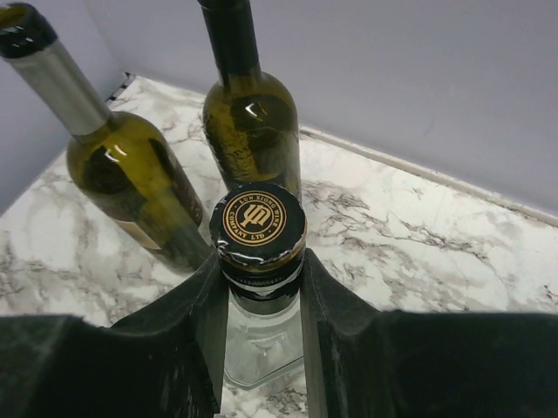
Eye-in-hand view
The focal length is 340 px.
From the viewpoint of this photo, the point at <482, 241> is 40cm away.
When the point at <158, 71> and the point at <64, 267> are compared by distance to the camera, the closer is the point at <64, 267>.
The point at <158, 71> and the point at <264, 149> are 41cm apart.
